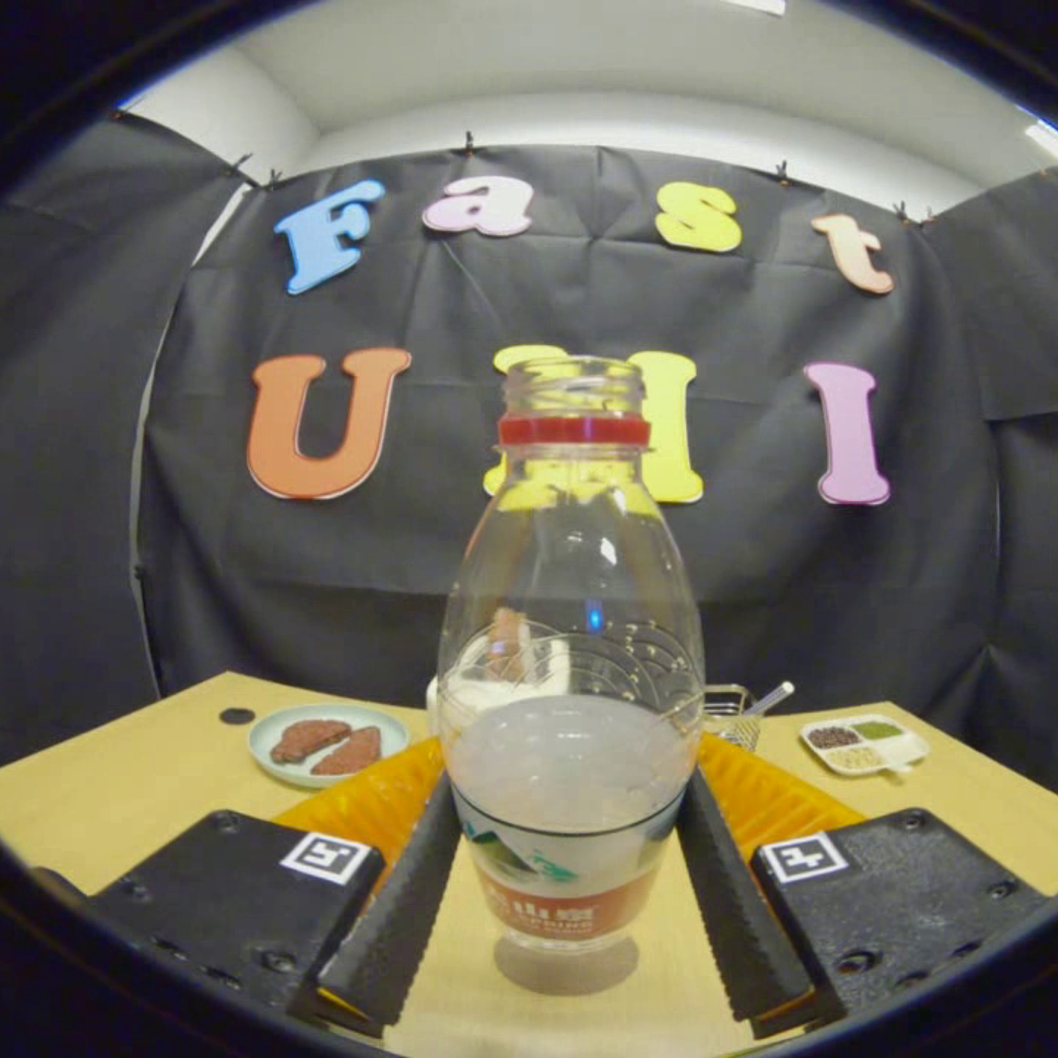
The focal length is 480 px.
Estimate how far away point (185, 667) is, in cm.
73.3
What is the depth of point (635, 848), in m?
0.094
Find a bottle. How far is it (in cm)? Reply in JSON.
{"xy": [572, 656], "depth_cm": 8.8}
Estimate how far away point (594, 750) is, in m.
0.087
